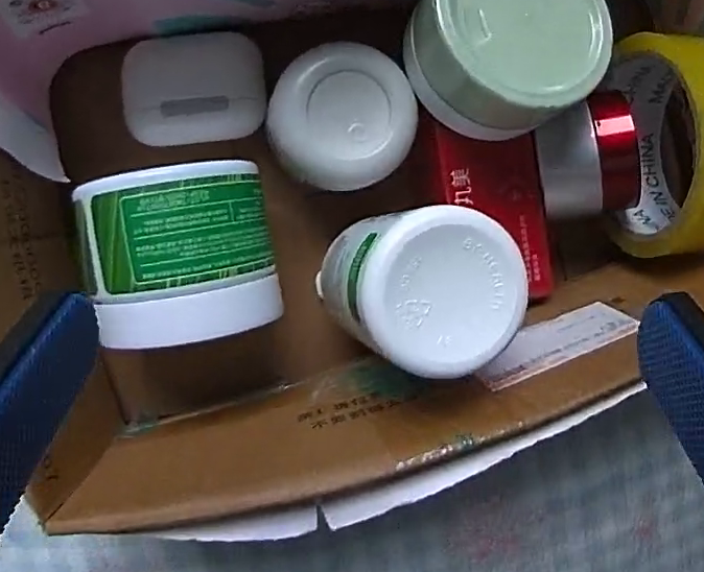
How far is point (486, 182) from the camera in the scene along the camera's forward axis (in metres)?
0.242

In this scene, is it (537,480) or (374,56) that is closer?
(374,56)

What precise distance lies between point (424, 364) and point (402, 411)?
39 mm

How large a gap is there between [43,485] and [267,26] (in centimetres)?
19.5

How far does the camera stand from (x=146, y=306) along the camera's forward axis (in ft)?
0.638

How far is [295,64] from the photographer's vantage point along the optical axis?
8.60 inches

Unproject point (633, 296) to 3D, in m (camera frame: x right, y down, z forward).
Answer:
(0.112, 0.009, 0.243)

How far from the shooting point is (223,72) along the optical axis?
23.7 cm

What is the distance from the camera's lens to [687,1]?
253 millimetres

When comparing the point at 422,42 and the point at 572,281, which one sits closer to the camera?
the point at 422,42

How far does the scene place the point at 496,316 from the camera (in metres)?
0.178

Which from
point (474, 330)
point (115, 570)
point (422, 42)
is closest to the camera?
point (474, 330)

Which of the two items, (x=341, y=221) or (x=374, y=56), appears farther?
(x=341, y=221)

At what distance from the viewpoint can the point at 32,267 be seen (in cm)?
19.9

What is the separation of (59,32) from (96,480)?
15.8 centimetres

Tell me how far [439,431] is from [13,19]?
0.627 ft

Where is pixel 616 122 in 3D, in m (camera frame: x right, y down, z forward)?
(0.104, -0.060, 0.232)

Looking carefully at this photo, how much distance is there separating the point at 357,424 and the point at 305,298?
2.95 inches

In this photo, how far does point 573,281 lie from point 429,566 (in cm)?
15.2

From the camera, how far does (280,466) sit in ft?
0.630

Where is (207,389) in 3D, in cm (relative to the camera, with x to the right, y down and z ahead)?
(-5.9, 4.5, 26.1)

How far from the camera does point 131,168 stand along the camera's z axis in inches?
9.67

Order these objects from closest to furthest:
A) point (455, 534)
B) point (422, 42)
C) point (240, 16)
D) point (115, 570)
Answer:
point (422, 42) → point (240, 16) → point (115, 570) → point (455, 534)
